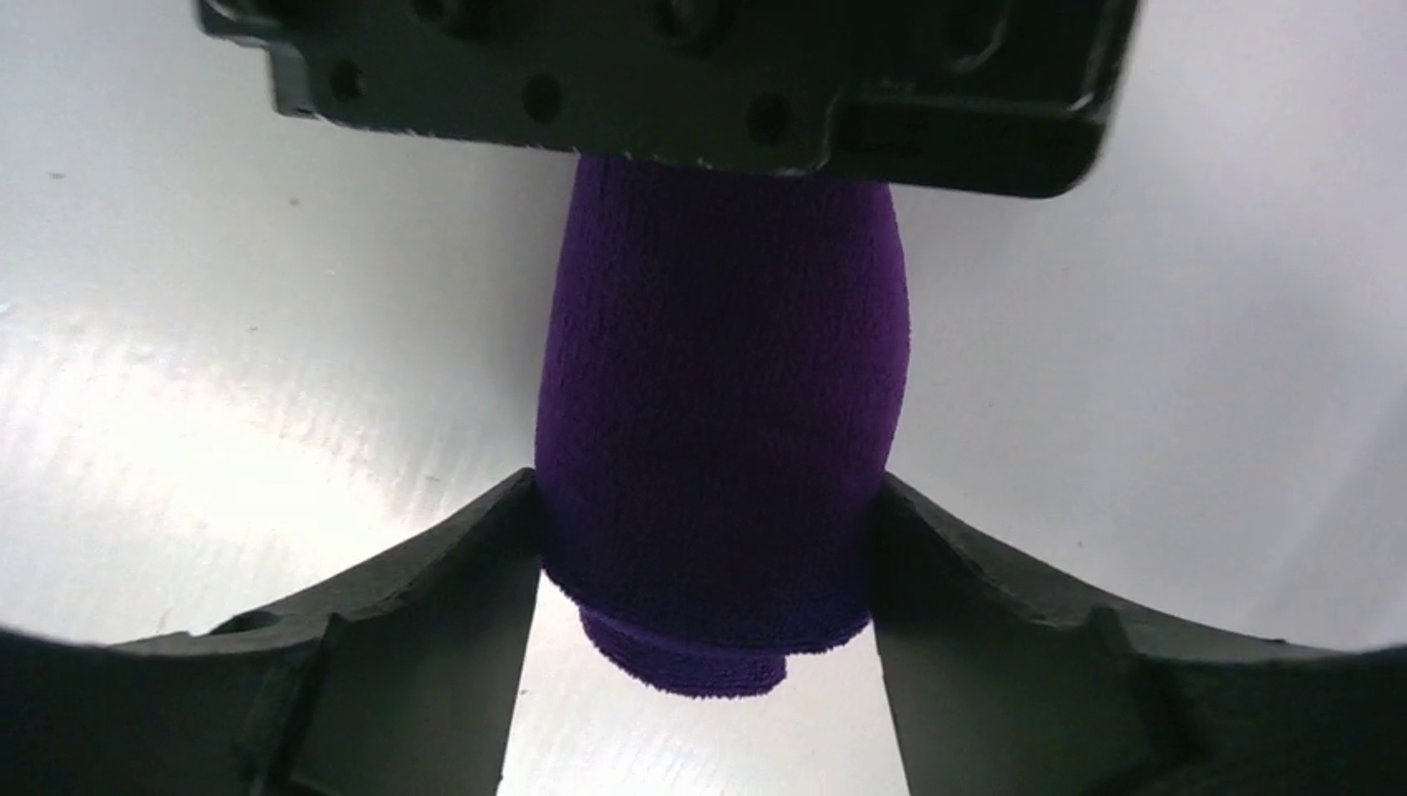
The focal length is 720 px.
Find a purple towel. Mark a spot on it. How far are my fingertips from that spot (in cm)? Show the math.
Where the fingertips would meet: at (698, 492), depth ≈ 14.9 cm
Purple towel: at (725, 368), depth ≈ 10.9 cm
Forward = object depth − fingertip depth = 10.9 − 14.9 = -4.0 cm
Right of the fingertips ≈ 0.5 cm
Down from the fingertips ≈ -2.3 cm
Straight-line distance = √(forward² + right² + down²) = √((-4.0)² + 0.5² + (-2.3)²) = 4.6 cm
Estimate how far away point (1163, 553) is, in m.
0.25
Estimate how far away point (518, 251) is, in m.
0.15
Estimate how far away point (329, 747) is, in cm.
6.3
